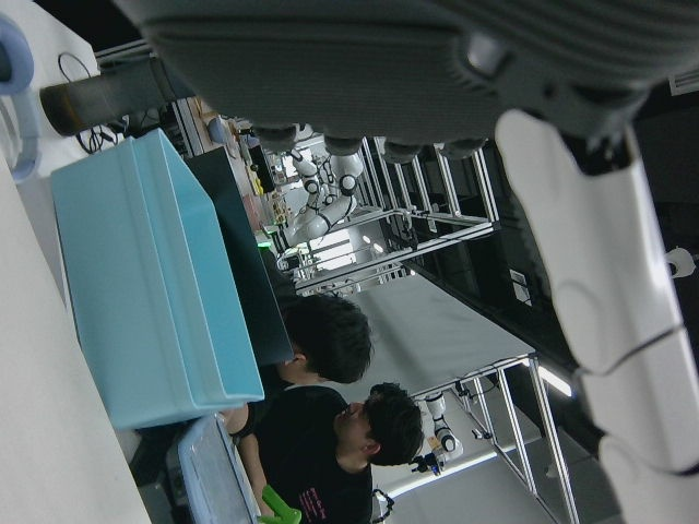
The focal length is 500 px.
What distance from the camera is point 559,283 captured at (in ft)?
0.292

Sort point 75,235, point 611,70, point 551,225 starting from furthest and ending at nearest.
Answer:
point 75,235, point 551,225, point 611,70

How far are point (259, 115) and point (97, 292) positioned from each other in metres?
0.511

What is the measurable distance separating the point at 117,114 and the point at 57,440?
50.1 cm

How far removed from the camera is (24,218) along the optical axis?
47.2cm

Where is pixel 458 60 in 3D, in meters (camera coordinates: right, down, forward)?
(0.016, -0.031, 0.077)

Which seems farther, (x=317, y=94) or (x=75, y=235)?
(x=75, y=235)

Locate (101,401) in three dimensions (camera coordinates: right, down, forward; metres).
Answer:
(-0.249, 0.141, 0.502)

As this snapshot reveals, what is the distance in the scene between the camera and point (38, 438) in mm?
392

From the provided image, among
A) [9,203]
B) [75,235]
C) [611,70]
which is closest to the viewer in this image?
[611,70]

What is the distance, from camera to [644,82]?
65mm

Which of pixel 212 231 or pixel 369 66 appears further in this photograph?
pixel 212 231

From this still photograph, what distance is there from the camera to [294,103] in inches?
3.58

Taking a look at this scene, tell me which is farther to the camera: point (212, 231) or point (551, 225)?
point (212, 231)

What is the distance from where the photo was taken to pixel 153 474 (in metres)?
0.621

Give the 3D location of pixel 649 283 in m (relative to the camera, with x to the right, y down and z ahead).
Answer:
(0.047, 0.004, 0.079)

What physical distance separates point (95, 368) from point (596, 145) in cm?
54.9

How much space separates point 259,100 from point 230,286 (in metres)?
0.679

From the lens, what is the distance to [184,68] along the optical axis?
0.277 feet

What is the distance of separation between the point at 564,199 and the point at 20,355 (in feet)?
1.466

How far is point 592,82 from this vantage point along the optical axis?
6.5cm

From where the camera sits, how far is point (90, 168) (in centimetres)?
57.3

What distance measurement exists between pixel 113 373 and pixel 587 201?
53.4cm
